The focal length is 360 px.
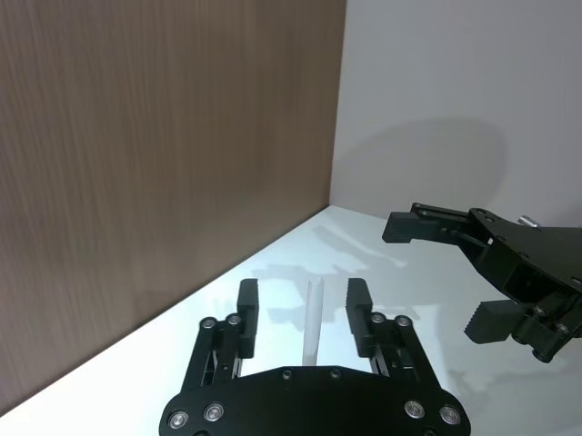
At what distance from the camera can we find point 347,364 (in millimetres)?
409

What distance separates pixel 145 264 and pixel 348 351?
268 mm

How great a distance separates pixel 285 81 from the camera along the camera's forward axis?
56.5cm

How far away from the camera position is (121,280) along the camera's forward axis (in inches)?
16.32

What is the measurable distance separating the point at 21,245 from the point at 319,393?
0.312 meters

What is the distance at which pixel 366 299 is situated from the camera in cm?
16.6

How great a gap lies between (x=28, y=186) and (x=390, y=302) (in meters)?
0.468

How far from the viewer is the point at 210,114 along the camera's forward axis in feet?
1.491

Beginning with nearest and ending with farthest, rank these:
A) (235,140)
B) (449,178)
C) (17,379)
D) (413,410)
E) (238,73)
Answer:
(413,410) < (17,379) < (238,73) < (235,140) < (449,178)

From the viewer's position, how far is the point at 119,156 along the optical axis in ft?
1.204

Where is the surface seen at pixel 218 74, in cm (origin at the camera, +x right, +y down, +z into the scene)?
(-8.9, -18.1, 44.5)

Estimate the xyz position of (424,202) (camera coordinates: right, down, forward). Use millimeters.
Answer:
(276, -36, 736)

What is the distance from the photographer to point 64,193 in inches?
13.07

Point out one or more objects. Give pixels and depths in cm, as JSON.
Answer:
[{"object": "white wall", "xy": [464, 101], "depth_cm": 62.8}]

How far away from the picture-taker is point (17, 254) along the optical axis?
0.313 metres

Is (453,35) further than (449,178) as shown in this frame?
No

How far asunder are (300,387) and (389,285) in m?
0.472

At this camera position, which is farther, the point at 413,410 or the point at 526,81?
the point at 526,81
